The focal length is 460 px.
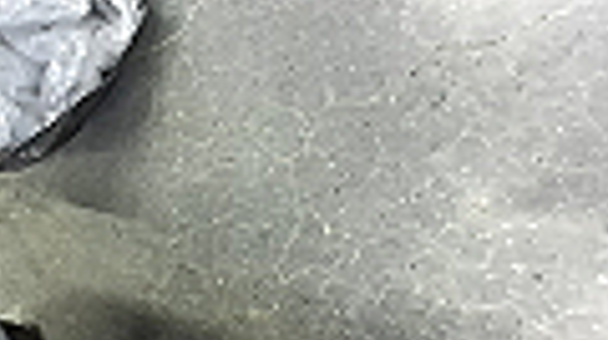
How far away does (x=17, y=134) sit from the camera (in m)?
0.405

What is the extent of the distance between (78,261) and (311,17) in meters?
0.428

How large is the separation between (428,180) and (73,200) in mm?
449

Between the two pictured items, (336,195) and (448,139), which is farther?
(336,195)

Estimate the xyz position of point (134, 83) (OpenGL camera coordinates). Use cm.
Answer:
(-19.0, 9.6, -50.1)

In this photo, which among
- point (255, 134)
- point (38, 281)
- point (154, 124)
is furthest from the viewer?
point (38, 281)

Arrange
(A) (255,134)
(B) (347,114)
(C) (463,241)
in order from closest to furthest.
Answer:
(C) (463,241) < (B) (347,114) < (A) (255,134)

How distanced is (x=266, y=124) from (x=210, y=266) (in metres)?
0.158

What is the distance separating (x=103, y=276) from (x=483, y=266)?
0.436m

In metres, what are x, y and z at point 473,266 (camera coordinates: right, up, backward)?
(0.121, -0.069, -0.337)

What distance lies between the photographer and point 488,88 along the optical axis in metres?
0.328

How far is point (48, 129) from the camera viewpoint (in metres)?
0.424

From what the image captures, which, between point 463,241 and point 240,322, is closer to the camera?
point 463,241

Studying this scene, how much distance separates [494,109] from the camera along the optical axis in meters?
0.327

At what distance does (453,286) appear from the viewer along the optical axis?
344 millimetres

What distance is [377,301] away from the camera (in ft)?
1.224

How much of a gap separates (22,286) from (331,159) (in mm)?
543

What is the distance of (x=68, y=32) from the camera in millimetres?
412

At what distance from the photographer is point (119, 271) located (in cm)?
53.2

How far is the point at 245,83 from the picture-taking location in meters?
0.427

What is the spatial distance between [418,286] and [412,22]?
200 millimetres

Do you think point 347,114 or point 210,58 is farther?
point 210,58

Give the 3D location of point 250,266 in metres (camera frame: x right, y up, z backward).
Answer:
(-0.051, -0.092, -0.435)
